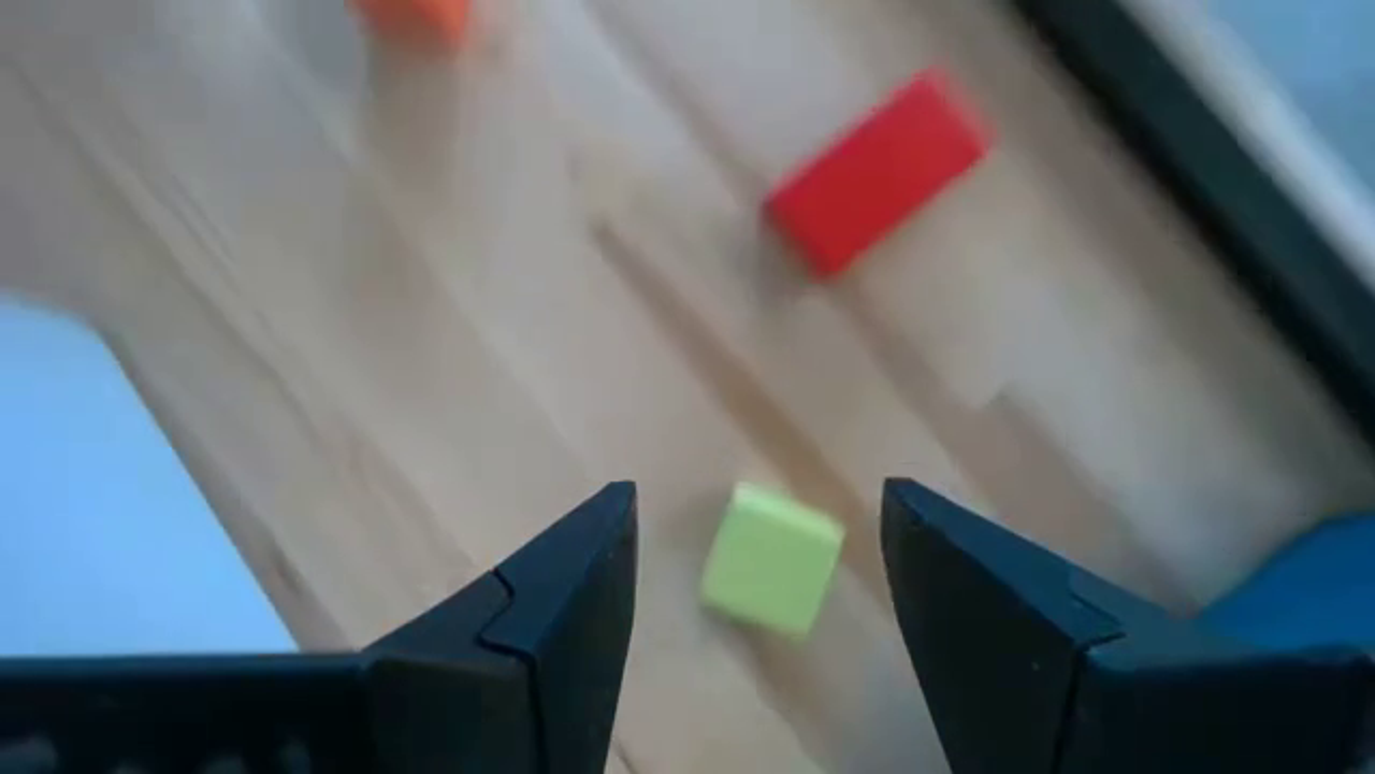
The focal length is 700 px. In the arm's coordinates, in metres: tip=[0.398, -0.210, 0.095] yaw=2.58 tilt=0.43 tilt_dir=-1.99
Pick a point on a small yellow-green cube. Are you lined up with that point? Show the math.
Small yellow-green cube: pixel (772, 557)
Spot straight below the gripper: (756, 473)
Gap right in the picture ≈ 0.004 m
Gap up in the picture ≈ -0.021 m
Picture right, in the arm's axes = (cos(yaw), sin(yaw)) = (cos(2.58), sin(2.58)) = (-0.846, 0.533)
Picture up, in the arm's axes = (-sin(yaw), cos(yaw)) = (-0.533, -0.846)
Move = gap right × picture right + gap up × picture up = 0.004 × (-0.846, 0.533) + (-0.021) × (-0.533, -0.846) = (0.008, 0.020) m
Goal = tip + move = (0.398, -0.210) + (0.008, 0.020) = (0.406, -0.190) m
Distance to move = √(0.008² + 0.020²) = 0.022 m
Lined up (within 0.02 m)? 0.022 ≥ 0.02, so no
